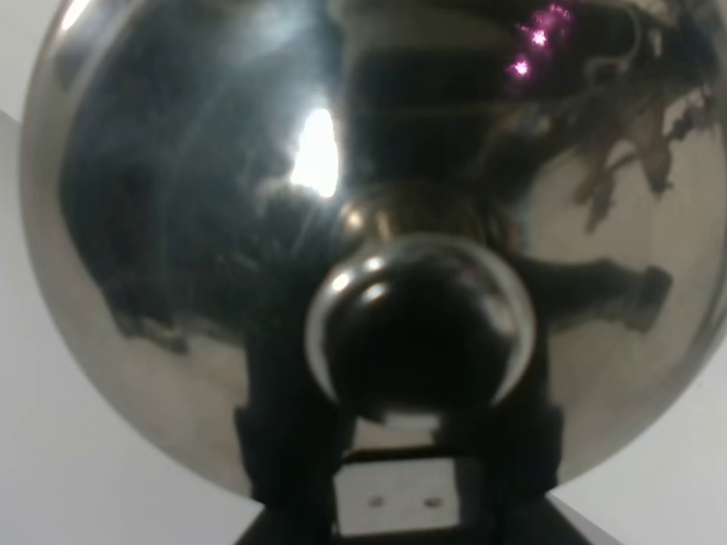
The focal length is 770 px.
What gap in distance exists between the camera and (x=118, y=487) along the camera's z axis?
0.432m

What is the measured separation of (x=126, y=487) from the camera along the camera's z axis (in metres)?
0.432

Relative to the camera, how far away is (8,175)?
45.9cm

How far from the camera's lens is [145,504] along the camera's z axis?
1.419 feet

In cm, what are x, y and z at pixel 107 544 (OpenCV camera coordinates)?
(-13.9, 14.8, 42.7)

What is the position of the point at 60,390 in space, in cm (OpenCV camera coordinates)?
(-17.0, 6.6, 44.1)

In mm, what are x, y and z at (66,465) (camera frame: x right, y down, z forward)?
(-162, 105, 429)

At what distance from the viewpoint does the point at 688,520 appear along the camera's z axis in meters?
0.380

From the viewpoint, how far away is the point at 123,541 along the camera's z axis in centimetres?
42.9

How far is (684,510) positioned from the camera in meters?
0.374

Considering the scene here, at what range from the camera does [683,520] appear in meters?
0.382

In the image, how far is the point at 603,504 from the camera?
0.412 meters
